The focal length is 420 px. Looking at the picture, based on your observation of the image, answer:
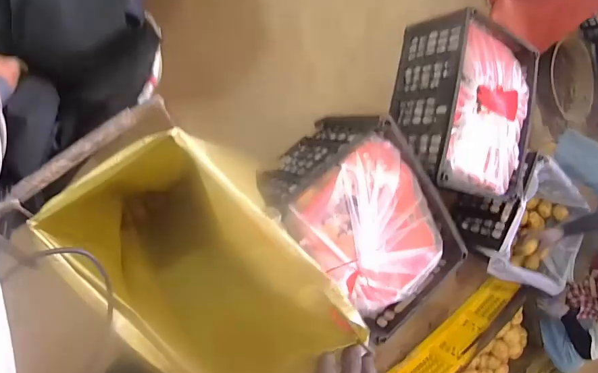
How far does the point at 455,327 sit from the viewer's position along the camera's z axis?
1.461 m

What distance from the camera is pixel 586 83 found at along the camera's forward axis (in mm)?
1532

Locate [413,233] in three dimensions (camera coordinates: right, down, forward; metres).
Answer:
(0.286, 0.123, 1.015)

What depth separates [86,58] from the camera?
1.480 feet

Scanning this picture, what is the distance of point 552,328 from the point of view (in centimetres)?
151.0

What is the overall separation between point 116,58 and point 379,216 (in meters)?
0.686

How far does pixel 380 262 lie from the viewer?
3.275ft

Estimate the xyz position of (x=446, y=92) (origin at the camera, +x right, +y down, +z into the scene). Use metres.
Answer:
(0.396, -0.238, 1.046)

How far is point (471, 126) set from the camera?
3.496 feet

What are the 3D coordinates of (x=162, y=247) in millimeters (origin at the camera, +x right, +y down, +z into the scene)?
(-281, 135, 839)

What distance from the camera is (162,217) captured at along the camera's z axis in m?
0.947

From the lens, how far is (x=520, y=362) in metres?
1.552

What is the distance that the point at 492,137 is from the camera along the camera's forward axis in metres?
1.095

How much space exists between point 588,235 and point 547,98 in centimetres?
60.9
